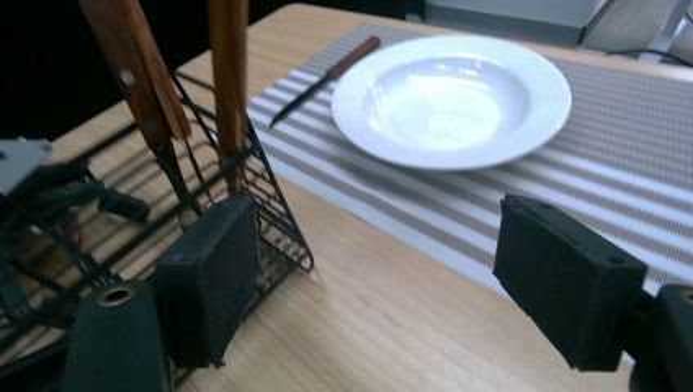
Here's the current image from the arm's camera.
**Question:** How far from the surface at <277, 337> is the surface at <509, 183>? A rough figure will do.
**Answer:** My estimate is 21 cm.

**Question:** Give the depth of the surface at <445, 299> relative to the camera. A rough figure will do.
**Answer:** It's roughly 23 cm from the lens.

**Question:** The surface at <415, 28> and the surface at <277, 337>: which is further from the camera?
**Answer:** The surface at <415, 28>.

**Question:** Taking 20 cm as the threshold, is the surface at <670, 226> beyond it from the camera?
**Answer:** Yes

